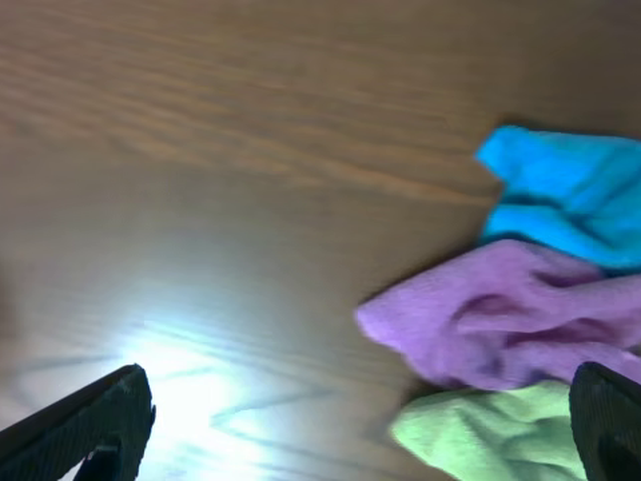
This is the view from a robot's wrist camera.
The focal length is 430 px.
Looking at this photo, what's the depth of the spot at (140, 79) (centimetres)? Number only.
39.4

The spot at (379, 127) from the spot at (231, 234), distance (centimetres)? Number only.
16.3

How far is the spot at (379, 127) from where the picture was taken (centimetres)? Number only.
38.4

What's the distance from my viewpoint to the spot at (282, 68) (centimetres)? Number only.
38.7

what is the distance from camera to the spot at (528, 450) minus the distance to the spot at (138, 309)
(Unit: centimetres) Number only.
-6.4

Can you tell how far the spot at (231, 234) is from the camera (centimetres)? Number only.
39.5

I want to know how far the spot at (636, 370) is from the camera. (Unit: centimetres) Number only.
35.8

